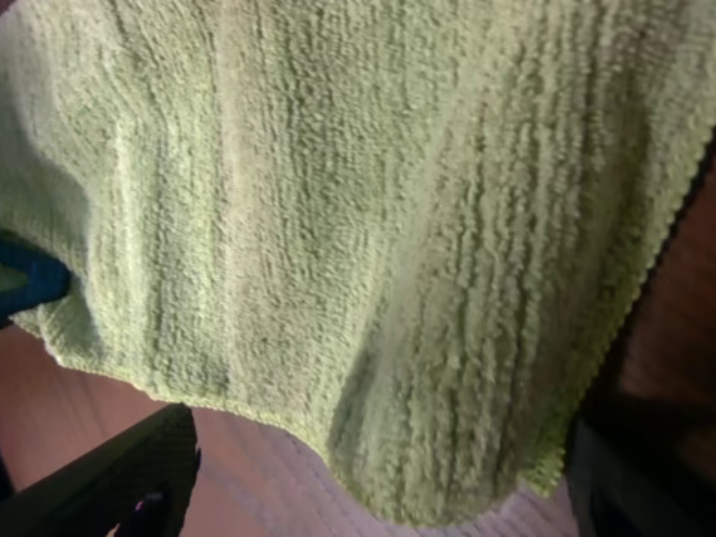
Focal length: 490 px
Relative to the gripper, how far over to the left or right is the cloth at pixel [348, 191]?
=> 8 millimeters to the left to line up with the cloth at pixel [348, 191].
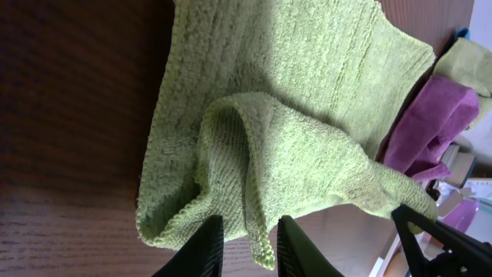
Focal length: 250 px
Relative to the gripper, how far over to the left or right is the cloth at pixel [440, 115]?
=> 262 millimeters to the right to line up with the cloth at pixel [440, 115].
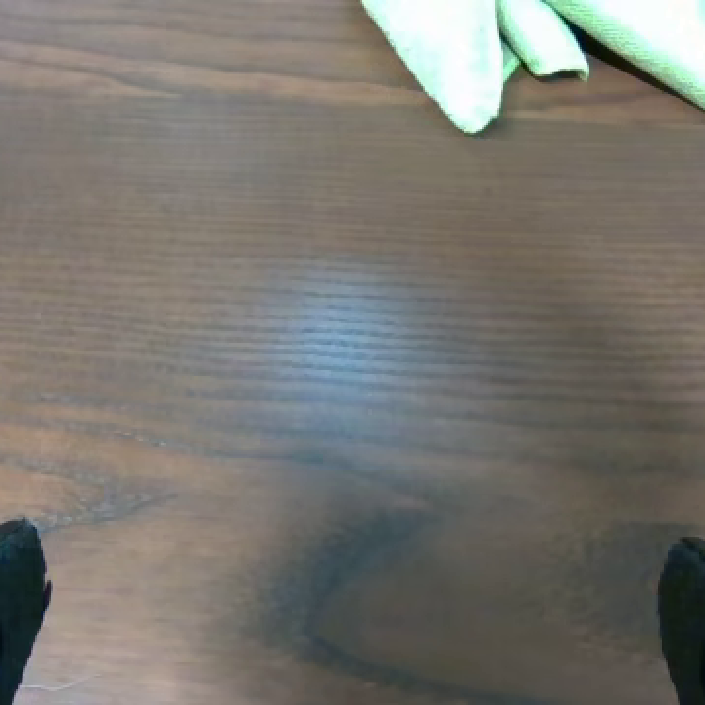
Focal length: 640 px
Relative to the gripper, how far over to the left or right is the cloth at pixel [461, 40]?
=> 49 millimeters to the right to line up with the cloth at pixel [461, 40].
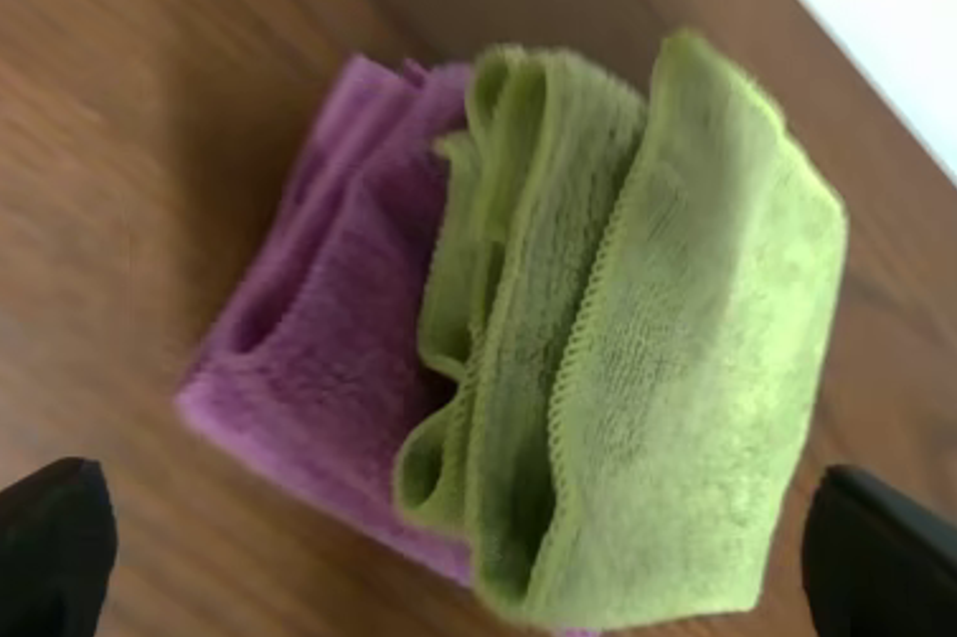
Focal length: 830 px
Relative to the gripper, how far over to the left or right is the cloth at pixel [633, 282]?
=> 41 millimeters to the right to line up with the cloth at pixel [633, 282].
